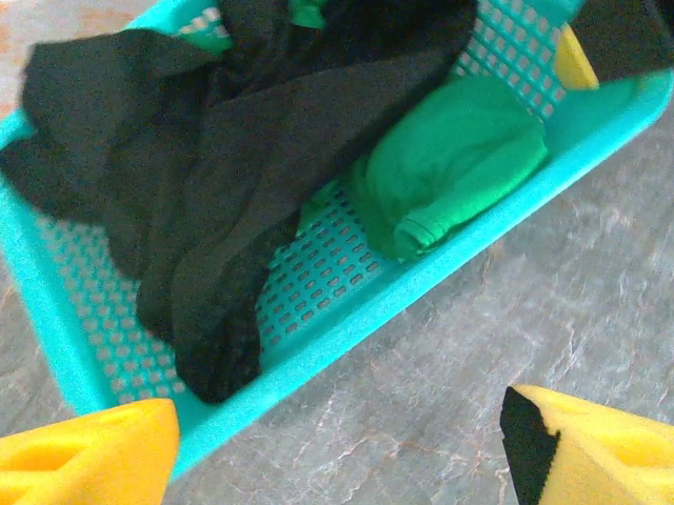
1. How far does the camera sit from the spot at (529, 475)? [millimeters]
81 mm
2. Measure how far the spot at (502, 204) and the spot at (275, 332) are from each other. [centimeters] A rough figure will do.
18 cm
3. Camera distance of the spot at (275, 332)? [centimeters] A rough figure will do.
30 cm
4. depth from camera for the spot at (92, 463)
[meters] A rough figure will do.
0.06 m
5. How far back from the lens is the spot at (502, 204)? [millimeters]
198 mm
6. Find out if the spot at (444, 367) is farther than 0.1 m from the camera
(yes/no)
yes
